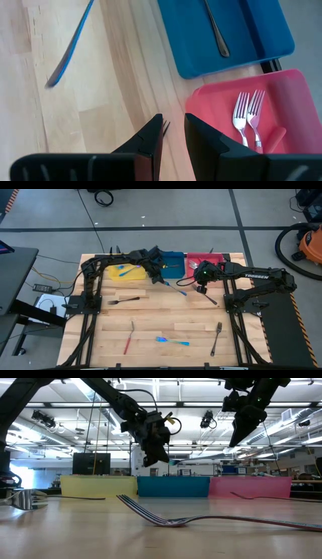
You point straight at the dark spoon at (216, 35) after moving 0.094 m to the right and 0.048 m up.
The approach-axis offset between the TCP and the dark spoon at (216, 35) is 0.225 m.
